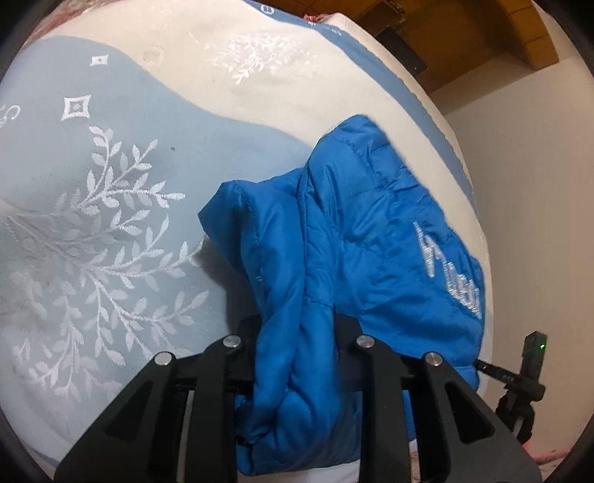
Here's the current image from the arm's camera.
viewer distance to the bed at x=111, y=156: 10 cm
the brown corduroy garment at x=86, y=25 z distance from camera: can't see any brown corduroy garment
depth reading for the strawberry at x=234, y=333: strawberry not found
